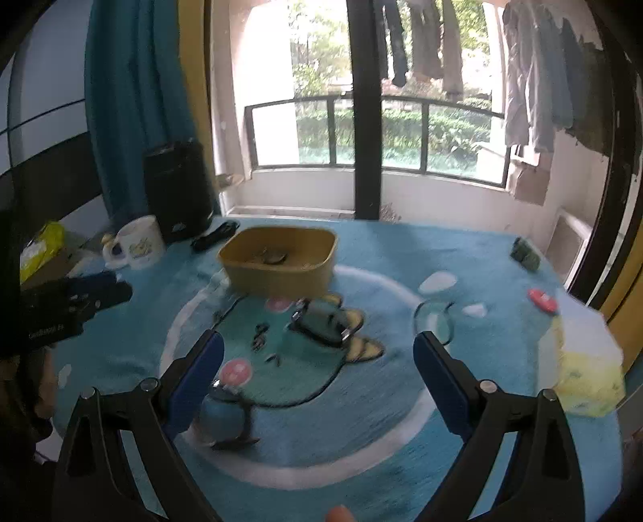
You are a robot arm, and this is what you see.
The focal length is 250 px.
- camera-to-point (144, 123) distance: 46 centimetres
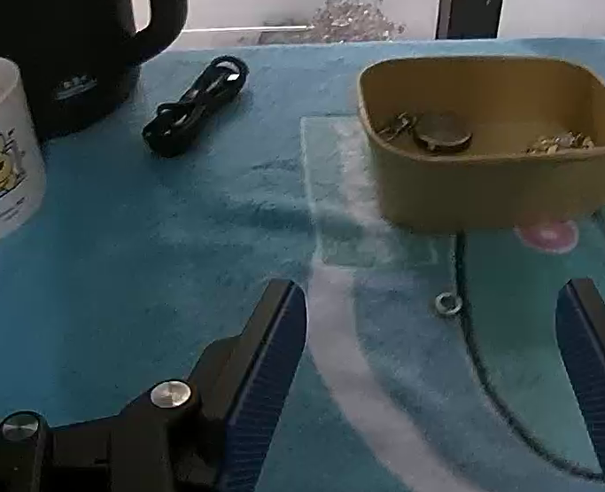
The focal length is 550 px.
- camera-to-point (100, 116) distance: 38 centimetres
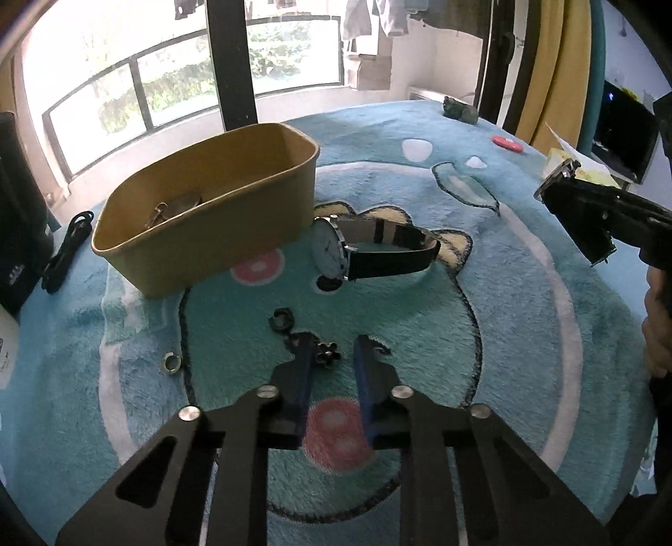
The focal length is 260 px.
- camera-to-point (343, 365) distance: 12 centimetres
